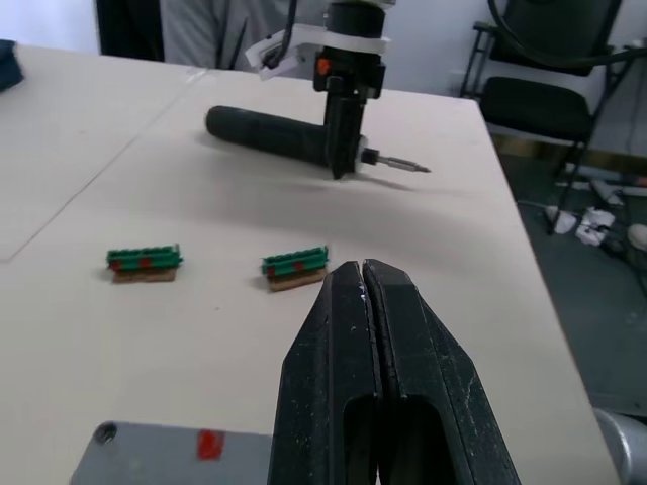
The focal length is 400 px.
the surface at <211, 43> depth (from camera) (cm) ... 90
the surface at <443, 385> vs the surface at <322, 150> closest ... surface at <443, 385>
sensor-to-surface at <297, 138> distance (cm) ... 38
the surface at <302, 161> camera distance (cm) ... 40
